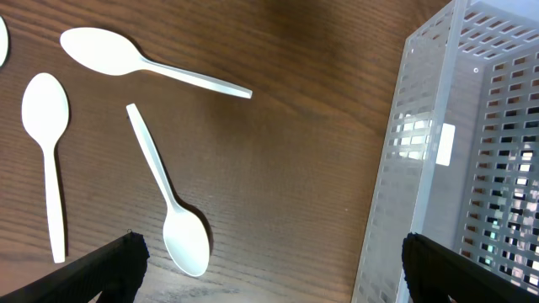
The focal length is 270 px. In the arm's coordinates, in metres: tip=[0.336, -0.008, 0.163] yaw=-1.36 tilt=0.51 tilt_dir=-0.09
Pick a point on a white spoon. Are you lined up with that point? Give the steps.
White spoon: pixel (45, 106)
Going straight down, the gripper lands at: (240, 192)
Gap right in the picture: about -0.176 m
Gap up in the picture: about 0.079 m
Picture right, in the arm's axes = (cos(yaw), sin(yaw)) = (cos(-1.36), sin(-1.36)) = (0.209, -0.978)
Picture up, in the arm's axes = (-sin(yaw), cos(yaw)) = (0.978, 0.209)
Move = gap right * picture right + gap up * picture up = -0.176 * (0.209, -0.978) + 0.079 * (0.978, 0.209) = (0.040, 0.189) m
Goal = tip + move = (0.336, -0.008) + (0.040, 0.189) = (0.376, 0.181) m
Length of the move = sqrt(0.040^2 + 0.189^2) = 0.193 m
Lined up (within 0.02 m)? 0.193 >= 0.02, so no
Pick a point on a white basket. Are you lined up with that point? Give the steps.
White basket: pixel (465, 202)
Going straight down, the gripper lands at: (240, 192)
Gap right in the picture: about 0.244 m
Gap up in the picture: about -0.012 m
Picture right, in the arm's axes = (cos(yaw), sin(yaw)) = (cos(-1.36), sin(-1.36)) = (0.209, -0.978)
Picture up, in the arm's axes = (-sin(yaw), cos(yaw)) = (0.978, 0.209)
Move = gap right * picture right + gap up * picture up = 0.244 * (0.209, -0.978) + (-0.012) * (0.978, 0.209) = (0.039, -0.241) m
Goal = tip + move = (0.336, -0.008) + (0.039, -0.241) = (0.375, -0.249) m
Length of the move = sqrt(0.039^2 + (-0.241)^2) = 0.244 m
Lined up (within 0.02 m)? 0.244 >= 0.02, so no
